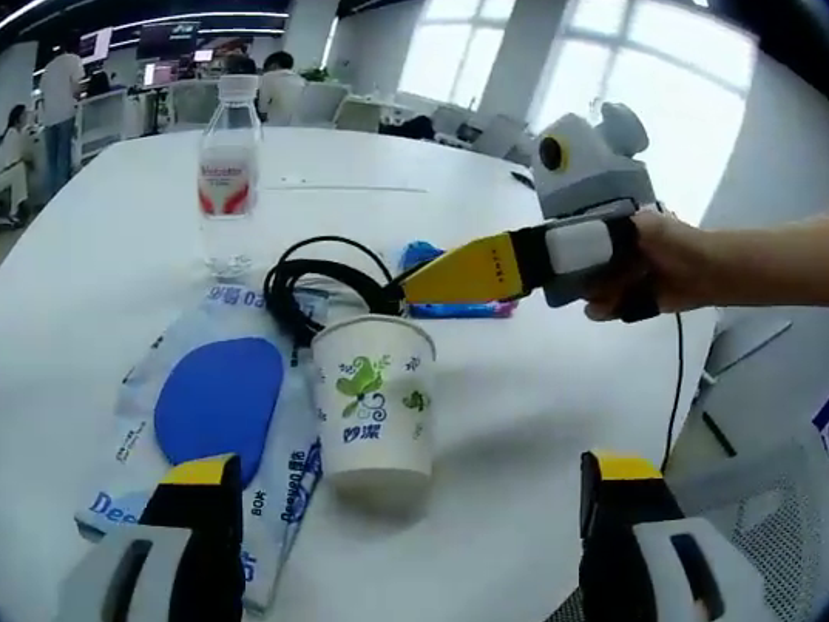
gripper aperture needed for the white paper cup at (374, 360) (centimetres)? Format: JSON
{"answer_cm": 6}

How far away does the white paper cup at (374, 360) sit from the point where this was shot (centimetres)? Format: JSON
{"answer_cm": 16}

